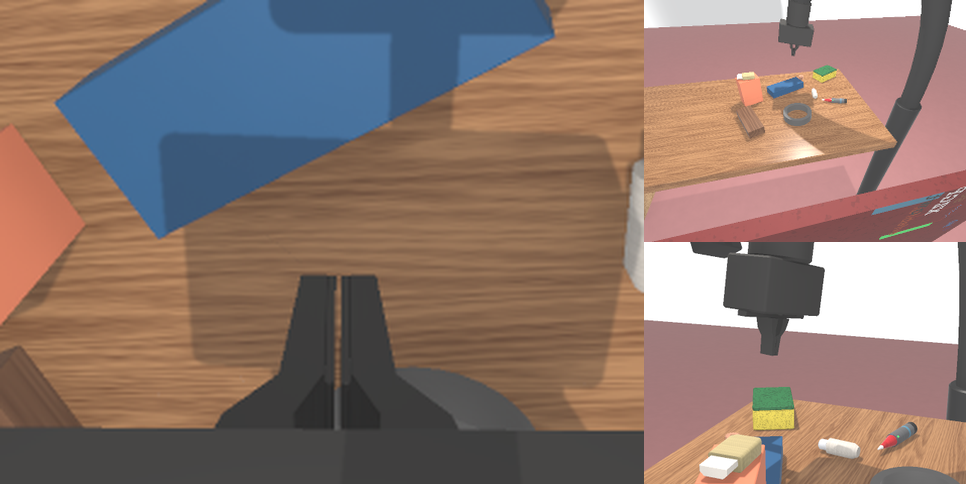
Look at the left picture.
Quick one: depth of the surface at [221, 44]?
I'd estimate 24.8 centimeters.
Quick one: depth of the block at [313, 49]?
I'd estimate 24.4 centimeters.
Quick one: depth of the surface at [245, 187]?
I'd estimate 27.3 centimeters.
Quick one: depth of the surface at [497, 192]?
I'd estimate 28.8 centimeters.
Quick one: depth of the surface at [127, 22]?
I'd estimate 28.0 centimeters.
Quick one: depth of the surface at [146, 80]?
I'd estimate 25.9 centimeters.
